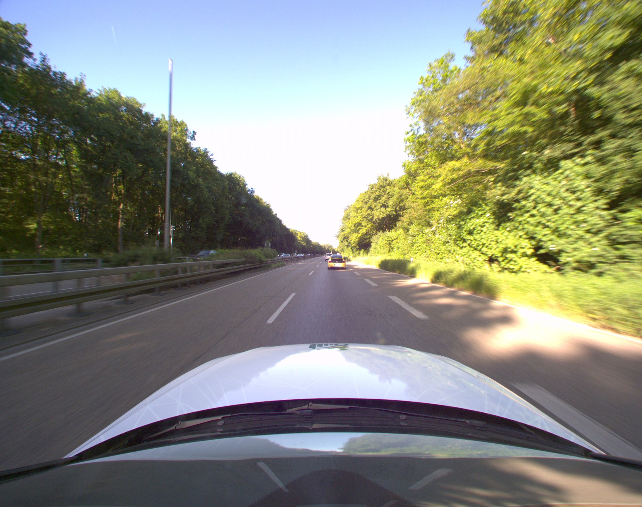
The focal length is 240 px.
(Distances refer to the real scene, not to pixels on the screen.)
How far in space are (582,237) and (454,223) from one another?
315 inches

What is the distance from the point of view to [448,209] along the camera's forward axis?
15128 mm

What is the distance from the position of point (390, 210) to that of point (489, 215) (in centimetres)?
3113

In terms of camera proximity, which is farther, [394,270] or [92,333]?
[394,270]

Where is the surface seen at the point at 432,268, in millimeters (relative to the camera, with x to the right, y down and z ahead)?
(5994, 889, 13428)

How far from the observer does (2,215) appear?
25759 mm

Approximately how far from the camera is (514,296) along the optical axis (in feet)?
24.0

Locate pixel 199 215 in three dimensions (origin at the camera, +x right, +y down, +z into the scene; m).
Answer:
(-21.66, -6.31, 41.28)

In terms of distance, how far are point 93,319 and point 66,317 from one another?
66cm

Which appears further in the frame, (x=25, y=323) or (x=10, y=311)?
(x=25, y=323)

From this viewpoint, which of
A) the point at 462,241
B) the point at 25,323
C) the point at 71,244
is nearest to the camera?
the point at 25,323

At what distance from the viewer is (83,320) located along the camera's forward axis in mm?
5417

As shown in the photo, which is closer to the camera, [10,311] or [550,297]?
[10,311]

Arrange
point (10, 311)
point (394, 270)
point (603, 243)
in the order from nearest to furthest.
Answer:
1. point (10, 311)
2. point (603, 243)
3. point (394, 270)

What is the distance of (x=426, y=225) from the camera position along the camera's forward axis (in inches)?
947

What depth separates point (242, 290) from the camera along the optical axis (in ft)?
32.9

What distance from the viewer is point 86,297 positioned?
5.58 meters

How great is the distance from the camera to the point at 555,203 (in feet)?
30.2

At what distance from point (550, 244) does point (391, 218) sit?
39.0 metres

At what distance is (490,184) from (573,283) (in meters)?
6.95

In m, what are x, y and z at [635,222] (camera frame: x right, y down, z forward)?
(9.88, -0.94, 7.65)

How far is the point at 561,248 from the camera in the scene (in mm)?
9323

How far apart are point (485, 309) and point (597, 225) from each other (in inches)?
231
